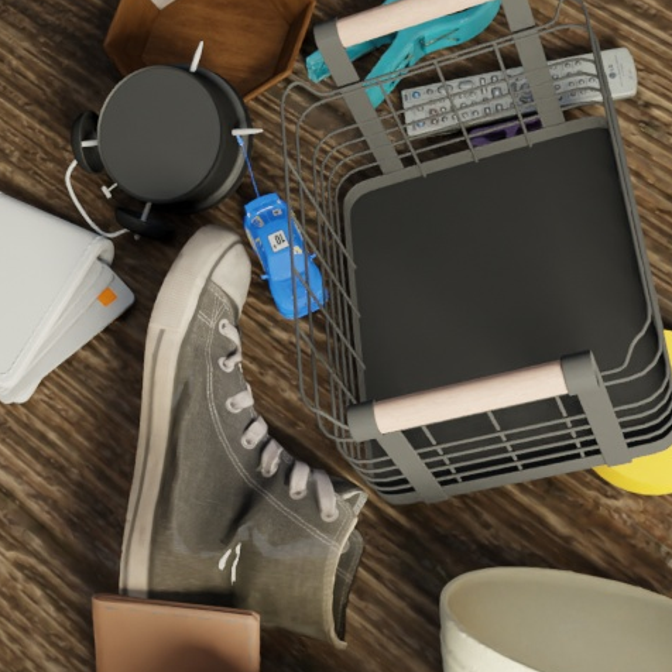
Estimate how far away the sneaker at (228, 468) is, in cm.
69.6
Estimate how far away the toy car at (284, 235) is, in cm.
74.6
